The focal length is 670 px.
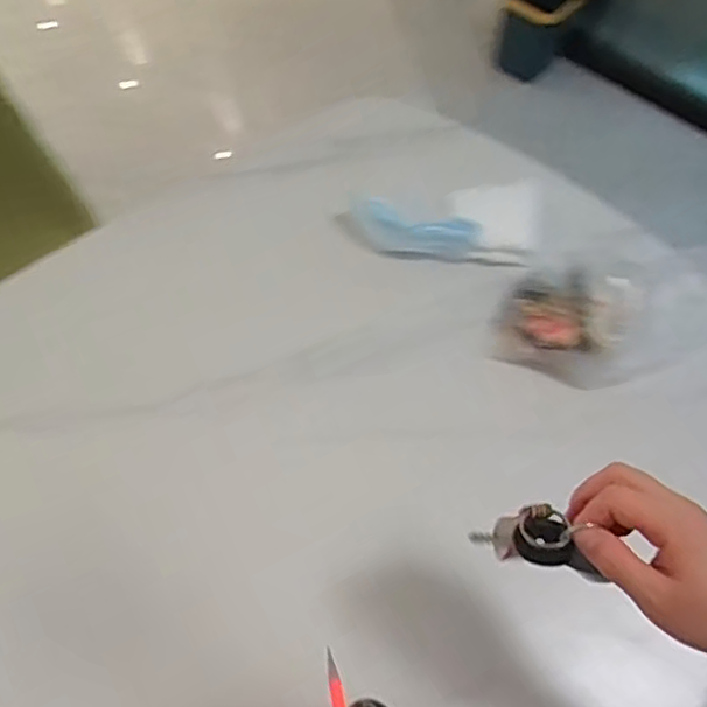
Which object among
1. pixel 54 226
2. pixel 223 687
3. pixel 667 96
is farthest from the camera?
pixel 667 96

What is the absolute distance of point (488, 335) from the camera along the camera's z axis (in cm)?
73.3

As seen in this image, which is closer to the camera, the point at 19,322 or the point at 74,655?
the point at 74,655

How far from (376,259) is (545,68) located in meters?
2.124

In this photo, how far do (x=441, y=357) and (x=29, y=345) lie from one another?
44.0 centimetres

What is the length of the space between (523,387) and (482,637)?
0.843 feet

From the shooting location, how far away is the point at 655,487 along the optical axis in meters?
0.396

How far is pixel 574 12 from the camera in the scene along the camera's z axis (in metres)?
2.359

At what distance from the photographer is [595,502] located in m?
0.398

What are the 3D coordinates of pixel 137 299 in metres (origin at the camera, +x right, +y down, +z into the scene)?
(-0.240, -0.060, 0.744)

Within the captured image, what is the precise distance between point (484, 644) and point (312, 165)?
0.611m

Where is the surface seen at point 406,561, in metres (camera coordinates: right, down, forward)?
(0.047, 0.185, 0.597)

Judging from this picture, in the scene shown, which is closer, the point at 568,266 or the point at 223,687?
the point at 223,687

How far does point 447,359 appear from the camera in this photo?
2.426ft

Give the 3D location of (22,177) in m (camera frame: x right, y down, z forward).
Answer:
(-0.570, -0.303, 1.155)

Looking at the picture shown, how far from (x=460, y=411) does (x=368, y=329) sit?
13.6 centimetres

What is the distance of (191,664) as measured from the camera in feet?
1.724

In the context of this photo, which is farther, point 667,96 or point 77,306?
point 667,96

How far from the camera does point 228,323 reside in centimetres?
72.9

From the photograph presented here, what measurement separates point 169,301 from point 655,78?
2324mm

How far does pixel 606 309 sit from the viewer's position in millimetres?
675

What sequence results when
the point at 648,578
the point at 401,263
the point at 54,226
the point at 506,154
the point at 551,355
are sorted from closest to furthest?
the point at 648,578 < the point at 551,355 < the point at 401,263 < the point at 506,154 < the point at 54,226

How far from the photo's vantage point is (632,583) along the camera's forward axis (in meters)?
0.373
